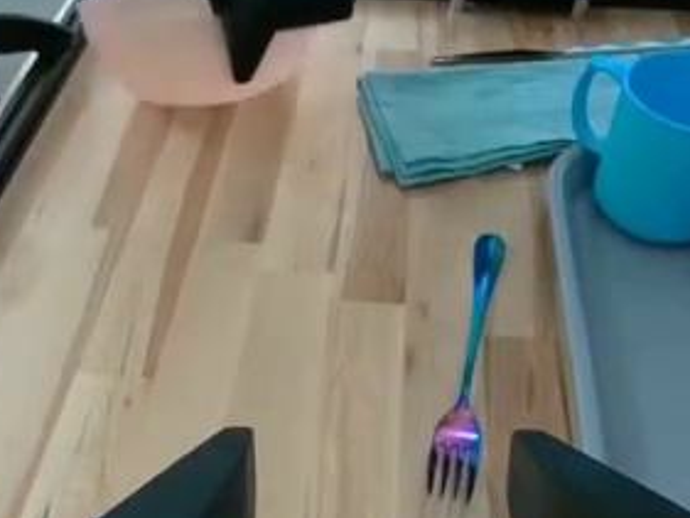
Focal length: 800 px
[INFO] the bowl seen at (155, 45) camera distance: 58.8 centimetres.
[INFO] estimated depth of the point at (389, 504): 37.4 centimetres.
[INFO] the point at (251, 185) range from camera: 54.9 centimetres.
